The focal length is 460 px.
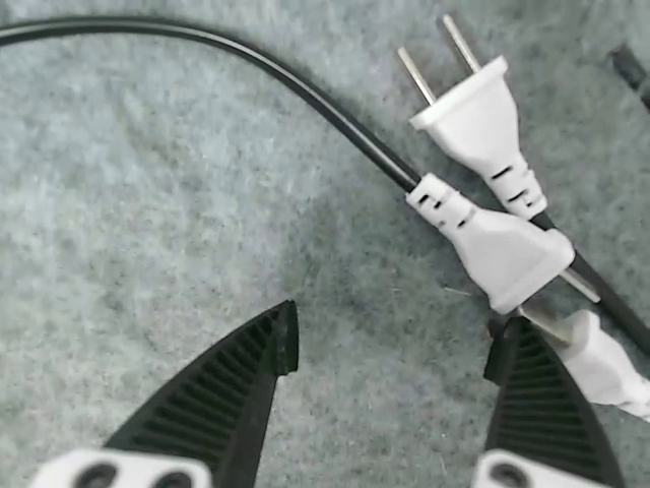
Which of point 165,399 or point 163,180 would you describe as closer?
point 165,399

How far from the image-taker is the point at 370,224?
0.127 meters

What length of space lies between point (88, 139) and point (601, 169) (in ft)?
0.454

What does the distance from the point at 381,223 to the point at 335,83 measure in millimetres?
39

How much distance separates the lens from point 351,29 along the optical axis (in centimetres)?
11.9

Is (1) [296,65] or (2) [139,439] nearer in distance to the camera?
(2) [139,439]

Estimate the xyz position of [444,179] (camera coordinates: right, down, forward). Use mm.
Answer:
(34, -16, 126)

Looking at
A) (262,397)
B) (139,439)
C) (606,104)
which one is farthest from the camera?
(606,104)

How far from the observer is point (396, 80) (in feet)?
0.399

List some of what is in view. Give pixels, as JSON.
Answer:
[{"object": "black cord", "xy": [497, 244]}]

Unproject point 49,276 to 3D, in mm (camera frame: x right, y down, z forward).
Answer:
(-76, 10, 129)

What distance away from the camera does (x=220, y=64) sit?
0.120m

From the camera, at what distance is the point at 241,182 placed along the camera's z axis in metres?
0.125

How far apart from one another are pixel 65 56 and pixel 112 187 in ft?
0.115

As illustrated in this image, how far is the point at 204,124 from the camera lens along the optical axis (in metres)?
0.123

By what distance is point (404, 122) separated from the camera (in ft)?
0.404

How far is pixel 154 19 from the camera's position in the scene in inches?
4.64
